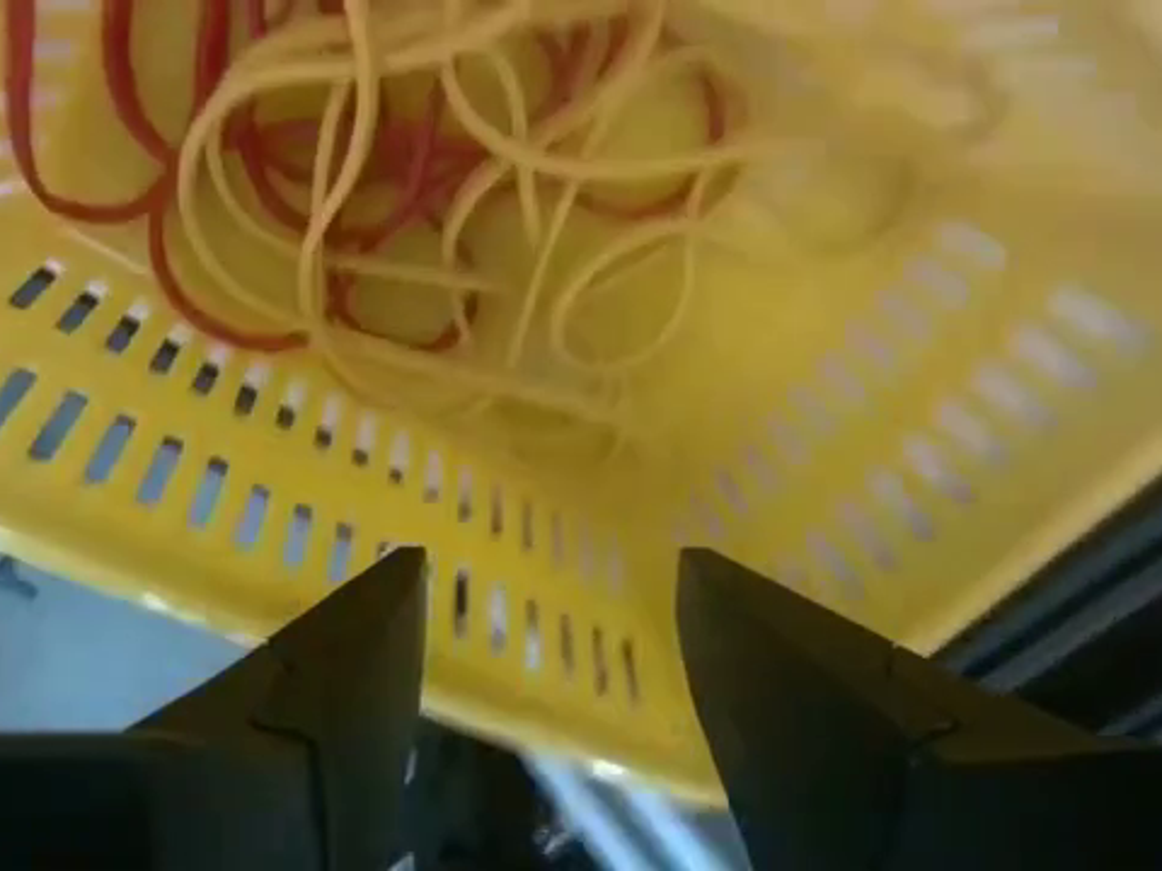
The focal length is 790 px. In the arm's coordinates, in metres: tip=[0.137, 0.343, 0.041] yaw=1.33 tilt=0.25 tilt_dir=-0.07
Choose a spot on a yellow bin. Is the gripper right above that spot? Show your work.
Yellow bin: at (938, 385)
Where the gripper would land: (528, 391)
Error right in the picture ≈ 0.062 m
Error up in the picture ≈ 0.014 m
Picture right, in the arm's axes = (cos(yaw), sin(yaw)) = (cos(1.33), sin(1.33)) = (0.238, 0.971)
Picture up, in the arm's axes = (-sin(yaw), cos(yaw)) = (-0.971, 0.238)
Move = error right * picture right + error up * picture up = 0.062 * (0.238, 0.971) + 0.014 * (-0.971, 0.238) = (0.001, 0.064) m
New position = tip + move = (0.137, 0.343) + (0.001, 0.064) = (0.138, 0.407) m
Distance to move = sqrt(0.001^2 + 0.064^2) = 0.064 m
Lined up (within 0.02 m)? 0.064 >= 0.02, so no
